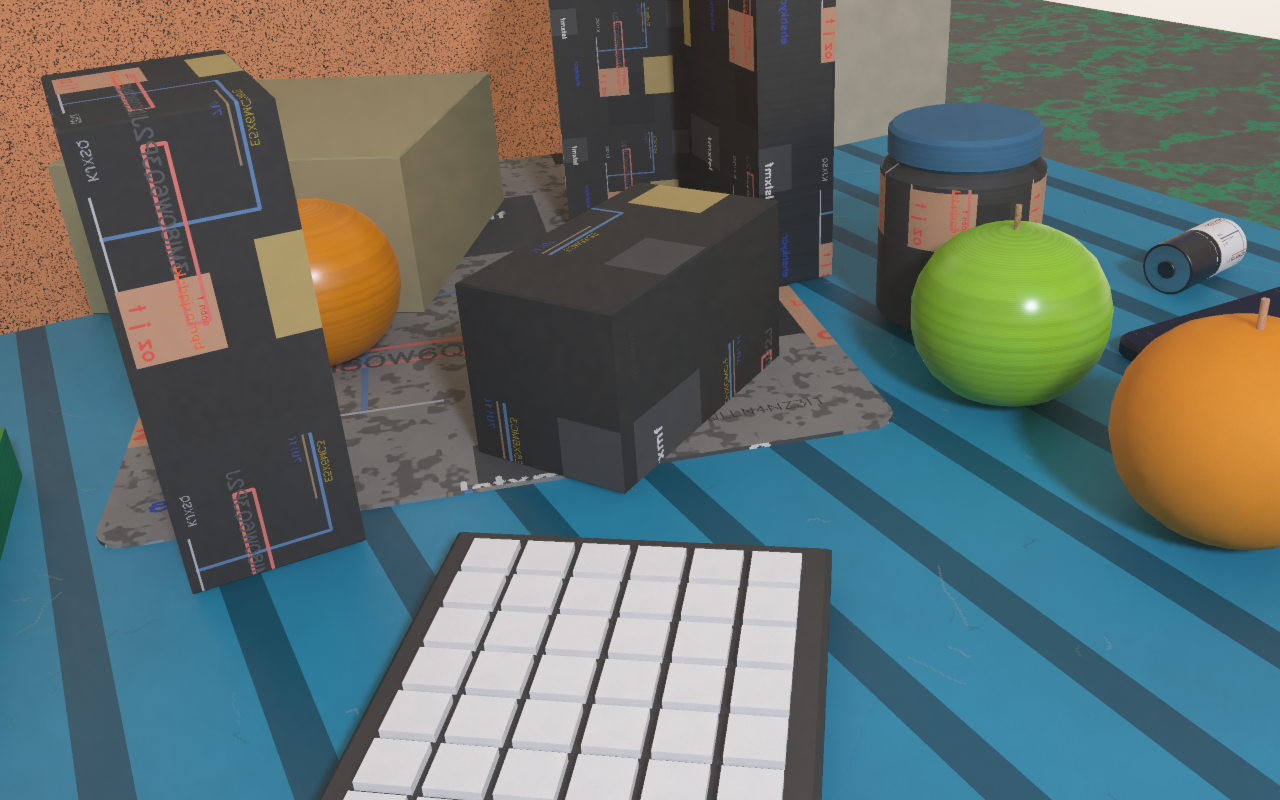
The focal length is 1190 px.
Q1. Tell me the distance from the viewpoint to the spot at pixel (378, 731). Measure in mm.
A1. 329

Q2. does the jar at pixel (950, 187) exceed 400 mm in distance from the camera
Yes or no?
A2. Yes

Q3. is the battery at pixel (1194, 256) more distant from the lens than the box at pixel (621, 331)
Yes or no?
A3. Yes

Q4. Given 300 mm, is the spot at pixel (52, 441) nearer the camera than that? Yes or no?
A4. No

